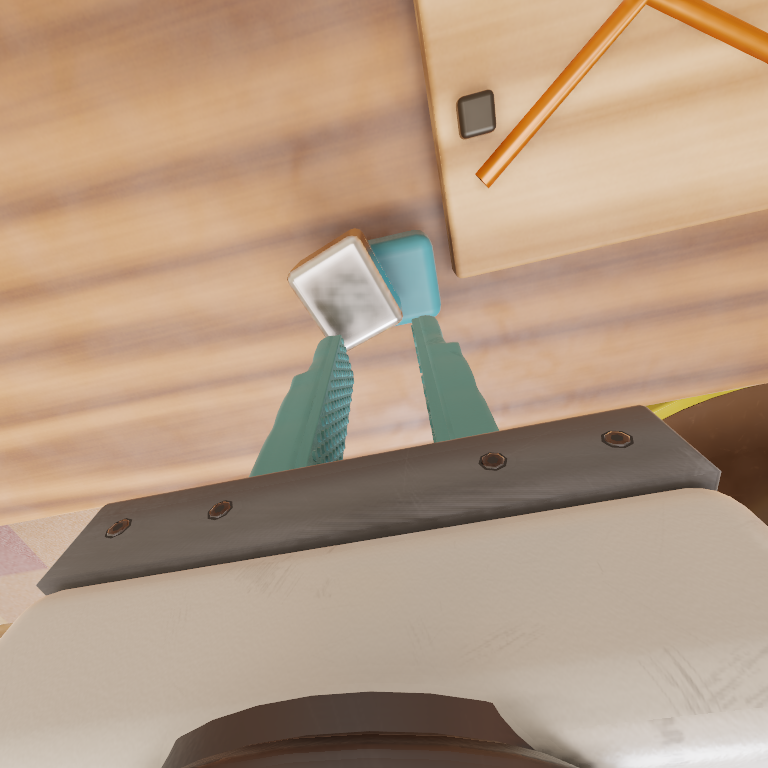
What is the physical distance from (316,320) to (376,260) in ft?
0.144

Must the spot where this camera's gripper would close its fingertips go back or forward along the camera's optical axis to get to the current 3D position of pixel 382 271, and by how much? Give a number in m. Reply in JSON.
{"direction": "forward", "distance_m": 0.019}

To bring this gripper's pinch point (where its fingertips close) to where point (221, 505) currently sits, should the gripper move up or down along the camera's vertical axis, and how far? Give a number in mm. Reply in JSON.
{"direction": "down", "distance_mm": 39}

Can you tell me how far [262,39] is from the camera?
0.654ft

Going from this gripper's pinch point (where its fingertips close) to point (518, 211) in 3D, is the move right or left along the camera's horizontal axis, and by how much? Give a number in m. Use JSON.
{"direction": "right", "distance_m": 0.076}

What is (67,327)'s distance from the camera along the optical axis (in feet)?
0.886

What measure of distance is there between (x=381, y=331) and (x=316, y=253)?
5.0 cm

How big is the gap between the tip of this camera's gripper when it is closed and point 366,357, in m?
0.097

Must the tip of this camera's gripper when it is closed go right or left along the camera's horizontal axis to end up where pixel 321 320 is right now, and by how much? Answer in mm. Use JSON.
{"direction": "left", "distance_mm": 30}

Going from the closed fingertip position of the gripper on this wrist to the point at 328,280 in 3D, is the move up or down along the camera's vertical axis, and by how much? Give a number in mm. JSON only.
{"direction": "up", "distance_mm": 34}

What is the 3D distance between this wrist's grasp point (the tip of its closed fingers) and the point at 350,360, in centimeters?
10.0

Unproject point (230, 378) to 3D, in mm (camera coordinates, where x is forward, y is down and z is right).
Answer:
(289, -4, -113)

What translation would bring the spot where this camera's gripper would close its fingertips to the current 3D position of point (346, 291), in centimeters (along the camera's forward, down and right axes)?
(0.7, -2.9, -1.7)

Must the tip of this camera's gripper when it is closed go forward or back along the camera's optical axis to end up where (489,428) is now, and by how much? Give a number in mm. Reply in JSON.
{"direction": "back", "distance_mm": 92}

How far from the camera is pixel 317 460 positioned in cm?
10.8

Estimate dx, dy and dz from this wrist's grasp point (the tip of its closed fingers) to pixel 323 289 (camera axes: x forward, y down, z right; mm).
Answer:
(6, -30, -28)

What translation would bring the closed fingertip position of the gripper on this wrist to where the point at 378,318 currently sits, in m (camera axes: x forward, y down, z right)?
(0.013, -0.017, -0.002)

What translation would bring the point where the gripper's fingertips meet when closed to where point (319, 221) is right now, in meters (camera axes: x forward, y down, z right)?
(0.054, -0.083, -0.038)

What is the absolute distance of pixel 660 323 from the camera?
0.271 m

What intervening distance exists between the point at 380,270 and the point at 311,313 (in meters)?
0.041
